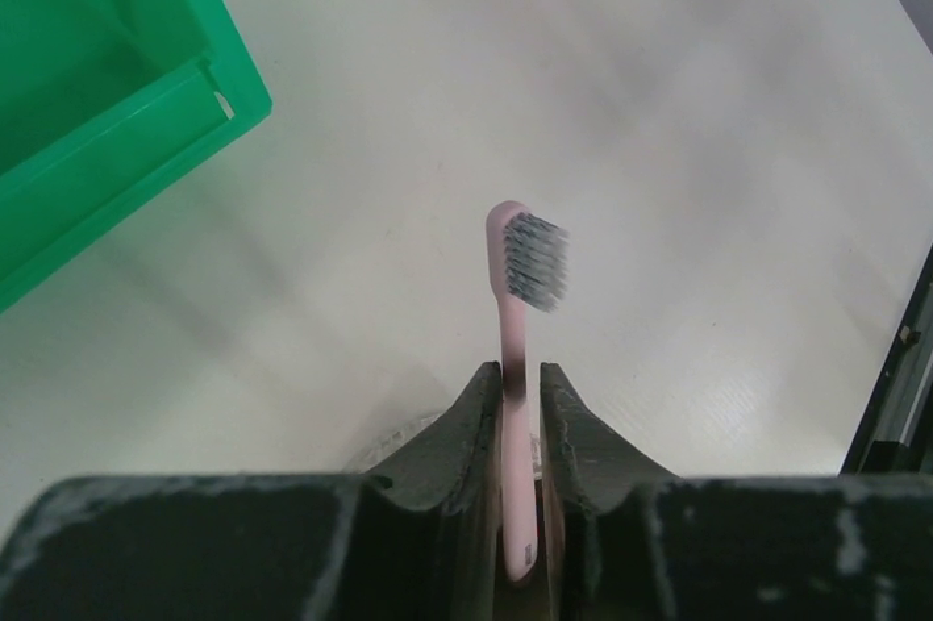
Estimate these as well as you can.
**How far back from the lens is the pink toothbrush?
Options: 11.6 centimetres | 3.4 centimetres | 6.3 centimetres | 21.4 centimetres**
11.6 centimetres

